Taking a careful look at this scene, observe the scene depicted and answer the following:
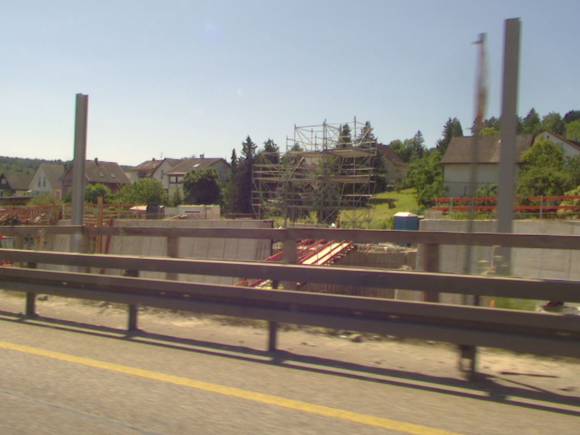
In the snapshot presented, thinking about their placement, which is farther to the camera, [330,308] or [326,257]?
[326,257]

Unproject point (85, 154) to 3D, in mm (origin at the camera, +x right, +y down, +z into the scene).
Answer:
(-5257, -1552, 13789)

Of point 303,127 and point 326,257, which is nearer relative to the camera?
point 326,257

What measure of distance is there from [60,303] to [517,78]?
26.3 feet

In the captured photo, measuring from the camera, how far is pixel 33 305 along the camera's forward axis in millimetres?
7688

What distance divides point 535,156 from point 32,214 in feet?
204

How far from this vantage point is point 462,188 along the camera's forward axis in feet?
266

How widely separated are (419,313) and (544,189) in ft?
130

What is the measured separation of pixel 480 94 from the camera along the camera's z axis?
16.3ft

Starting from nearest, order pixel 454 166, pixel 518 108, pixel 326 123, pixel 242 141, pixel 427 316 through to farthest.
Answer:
1. pixel 518 108
2. pixel 427 316
3. pixel 326 123
4. pixel 242 141
5. pixel 454 166

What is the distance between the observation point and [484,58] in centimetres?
500

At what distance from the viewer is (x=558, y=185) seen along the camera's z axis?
57.9m

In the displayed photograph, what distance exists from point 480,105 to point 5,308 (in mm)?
7044

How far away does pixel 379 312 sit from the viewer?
101 ft

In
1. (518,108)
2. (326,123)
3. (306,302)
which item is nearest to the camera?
(518,108)

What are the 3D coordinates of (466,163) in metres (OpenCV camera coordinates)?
(24.83, -7.33, 80.15)

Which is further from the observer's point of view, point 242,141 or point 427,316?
point 242,141

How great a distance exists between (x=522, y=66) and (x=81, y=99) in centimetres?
1010

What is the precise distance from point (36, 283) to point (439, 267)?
520 centimetres

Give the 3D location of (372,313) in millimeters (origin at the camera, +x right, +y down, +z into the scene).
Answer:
(4443, 5029, 30573)

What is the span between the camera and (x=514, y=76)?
29.3ft

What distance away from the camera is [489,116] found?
5.38m

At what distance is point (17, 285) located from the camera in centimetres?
732
